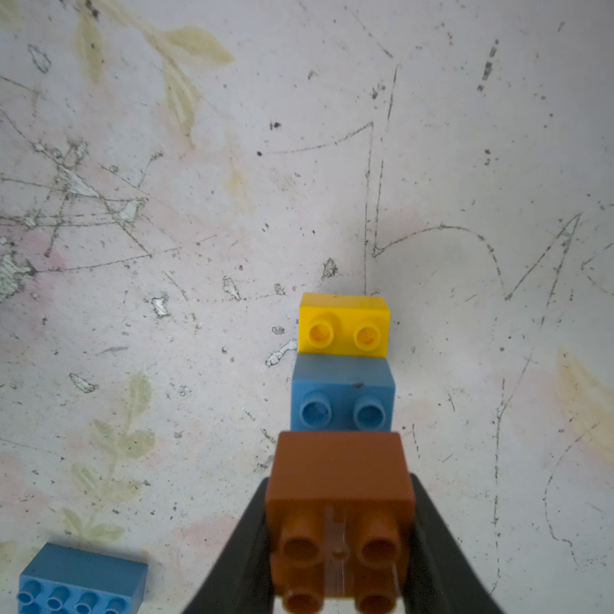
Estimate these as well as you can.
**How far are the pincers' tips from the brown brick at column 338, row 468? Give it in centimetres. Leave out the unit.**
2.2

